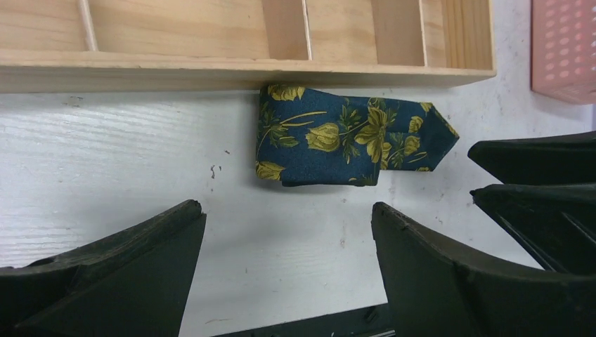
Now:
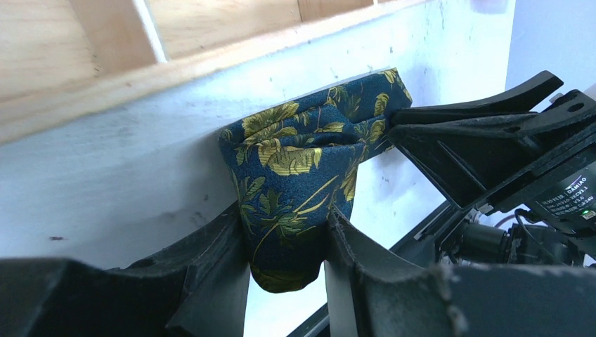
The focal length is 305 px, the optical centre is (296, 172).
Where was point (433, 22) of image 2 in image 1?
[490, 107]
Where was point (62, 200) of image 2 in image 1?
[235, 132]
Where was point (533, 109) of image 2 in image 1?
hidden
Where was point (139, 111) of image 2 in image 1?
hidden
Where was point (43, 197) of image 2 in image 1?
[228, 127]
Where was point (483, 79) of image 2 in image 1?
hidden
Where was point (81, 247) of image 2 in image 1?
[234, 161]
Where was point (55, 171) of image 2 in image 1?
[237, 117]
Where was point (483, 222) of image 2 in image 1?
hidden
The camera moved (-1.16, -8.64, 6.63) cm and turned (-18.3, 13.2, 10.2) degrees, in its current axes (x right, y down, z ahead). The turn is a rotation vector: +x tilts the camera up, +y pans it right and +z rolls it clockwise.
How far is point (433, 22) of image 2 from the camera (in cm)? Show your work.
Match in image 1: (490, 107)
Lens distortion: small
With the camera's turn undone = (490, 107) rotated by (18.3, -13.2, -10.2) degrees = (399, -22)
Shift in y = -22 - 22 = -44 px
Pixels from centre = -22 - 172 = -194 px
Depth = (focal length * move down - pixels from centre * move ahead) / shift = (305 * (-8.64) - (-194) * 6.63) / (-44) = (-2635.2 - (-1286.22)) / (-44) = -1348.98 / (-44) = 30.7 cm
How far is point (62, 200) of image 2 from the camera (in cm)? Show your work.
Match in image 1: (235, 132)
Lens distortion: small
With the camera's turn undone = (235, 132) rotated by (18.3, -13.2, -10.2) degrees = (129, 38)
Shift in y = 38 - 200 = -162 px
Pixels from centre = 38 - 172 = -134 px
Depth = (focal length * move down - pixels from centre * move ahead) / shift = (305 * (-8.64) - (-134) * 6.63) / (-162) = (-2635.2 - (-888.42)) / (-162) = -1746.78 / (-162) = 10.8 cm
